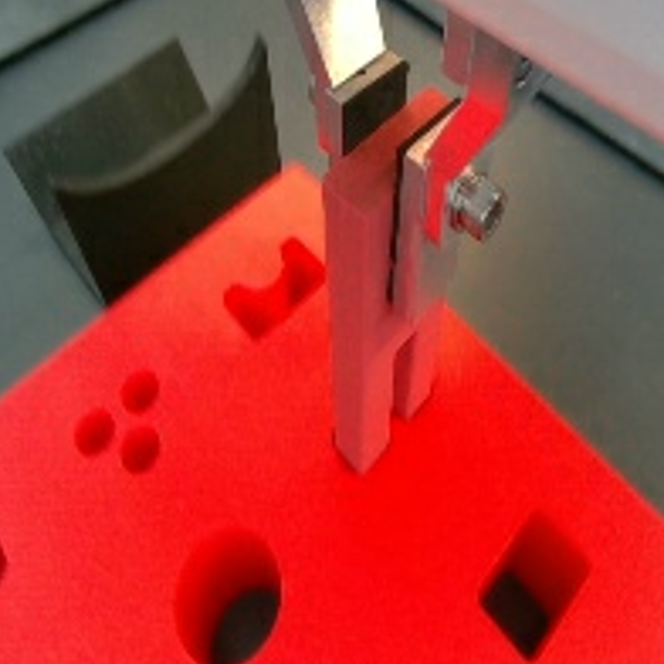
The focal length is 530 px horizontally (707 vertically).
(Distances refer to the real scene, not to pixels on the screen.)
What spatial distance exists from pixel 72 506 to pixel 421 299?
0.137 m

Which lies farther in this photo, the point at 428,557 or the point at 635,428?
the point at 635,428

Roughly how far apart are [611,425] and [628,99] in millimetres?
217

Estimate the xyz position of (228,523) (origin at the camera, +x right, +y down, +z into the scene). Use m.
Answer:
(-0.036, 0.050, 0.186)

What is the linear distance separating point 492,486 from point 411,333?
54 mm

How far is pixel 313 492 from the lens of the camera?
0.621 ft

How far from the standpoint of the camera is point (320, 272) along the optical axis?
0.805ft

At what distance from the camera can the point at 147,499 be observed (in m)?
0.192

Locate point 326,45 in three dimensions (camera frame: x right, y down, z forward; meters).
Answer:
(-0.001, -0.049, 0.125)

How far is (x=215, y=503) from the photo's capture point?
19.0 centimetres

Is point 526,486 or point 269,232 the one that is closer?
point 526,486

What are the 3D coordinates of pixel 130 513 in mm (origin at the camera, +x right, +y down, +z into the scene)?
(-72, 49, 190)

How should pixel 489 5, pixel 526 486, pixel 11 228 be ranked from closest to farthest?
pixel 489 5 < pixel 526 486 < pixel 11 228

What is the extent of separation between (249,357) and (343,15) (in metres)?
0.119

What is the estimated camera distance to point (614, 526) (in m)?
0.176

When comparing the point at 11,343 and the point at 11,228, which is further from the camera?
the point at 11,228

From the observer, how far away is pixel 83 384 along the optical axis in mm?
217

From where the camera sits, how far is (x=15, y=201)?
0.349m

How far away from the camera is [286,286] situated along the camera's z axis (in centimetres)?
24.7

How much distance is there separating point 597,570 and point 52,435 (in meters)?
0.202

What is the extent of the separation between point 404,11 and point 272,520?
0.350 meters

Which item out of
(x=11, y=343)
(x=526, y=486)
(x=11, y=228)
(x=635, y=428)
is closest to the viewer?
(x=526, y=486)

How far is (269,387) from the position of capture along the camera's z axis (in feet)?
0.693
